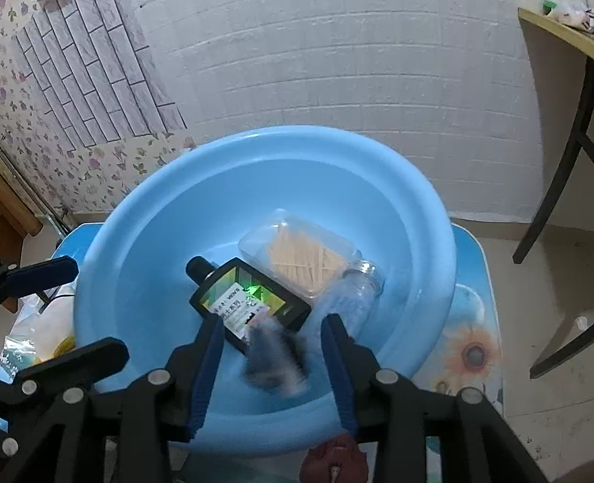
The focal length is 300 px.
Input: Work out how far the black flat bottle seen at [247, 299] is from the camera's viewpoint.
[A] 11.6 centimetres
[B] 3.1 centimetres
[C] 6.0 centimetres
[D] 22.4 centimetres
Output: D
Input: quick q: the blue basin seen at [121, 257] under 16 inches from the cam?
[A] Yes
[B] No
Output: A
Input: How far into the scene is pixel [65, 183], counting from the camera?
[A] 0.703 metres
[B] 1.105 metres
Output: B
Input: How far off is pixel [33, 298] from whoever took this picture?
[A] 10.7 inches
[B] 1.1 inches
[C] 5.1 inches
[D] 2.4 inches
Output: A
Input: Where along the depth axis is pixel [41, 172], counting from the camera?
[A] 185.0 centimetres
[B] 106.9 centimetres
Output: B
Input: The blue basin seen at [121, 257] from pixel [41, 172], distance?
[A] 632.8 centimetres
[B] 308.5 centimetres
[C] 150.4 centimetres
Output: C
